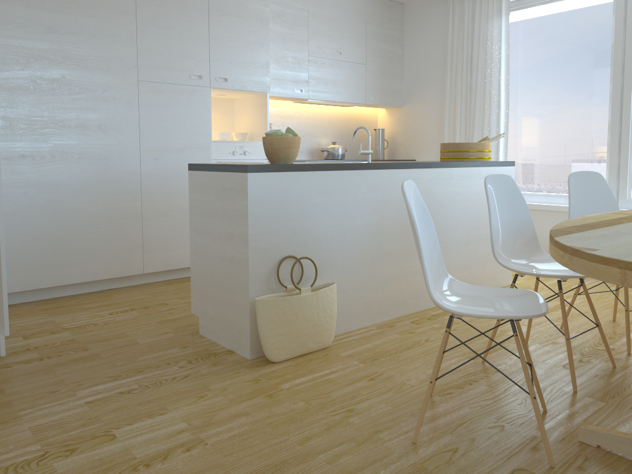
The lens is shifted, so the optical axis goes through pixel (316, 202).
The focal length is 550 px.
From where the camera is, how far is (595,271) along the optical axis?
146cm

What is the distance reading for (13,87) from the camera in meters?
3.52

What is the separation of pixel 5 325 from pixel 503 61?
181 inches

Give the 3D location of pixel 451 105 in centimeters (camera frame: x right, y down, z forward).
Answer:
(141, -101, 568)

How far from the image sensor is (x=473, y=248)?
3843mm

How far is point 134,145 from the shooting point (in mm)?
4062

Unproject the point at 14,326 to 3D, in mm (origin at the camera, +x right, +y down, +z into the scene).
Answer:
(-1767, 725, 3201)

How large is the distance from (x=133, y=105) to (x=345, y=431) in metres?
2.96

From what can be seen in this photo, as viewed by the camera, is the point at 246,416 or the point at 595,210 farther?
the point at 595,210

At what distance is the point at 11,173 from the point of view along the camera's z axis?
3.54 m

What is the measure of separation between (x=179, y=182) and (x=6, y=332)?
1848 millimetres

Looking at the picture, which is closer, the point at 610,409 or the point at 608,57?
the point at 610,409

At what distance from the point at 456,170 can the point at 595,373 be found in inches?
61.9

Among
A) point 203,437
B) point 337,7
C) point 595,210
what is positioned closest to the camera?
point 203,437

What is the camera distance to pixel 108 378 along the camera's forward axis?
245 cm

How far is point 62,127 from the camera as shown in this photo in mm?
3728

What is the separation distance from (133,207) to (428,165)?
2.18 m

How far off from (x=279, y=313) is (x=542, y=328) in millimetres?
1589

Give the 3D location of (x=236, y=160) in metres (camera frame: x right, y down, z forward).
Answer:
(-0.68, -0.36, 4.66)

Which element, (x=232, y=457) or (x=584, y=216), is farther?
(x=584, y=216)

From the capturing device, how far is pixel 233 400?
2.22 m

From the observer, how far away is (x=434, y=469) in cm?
173

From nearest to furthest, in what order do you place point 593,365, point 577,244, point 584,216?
point 577,244 < point 584,216 < point 593,365
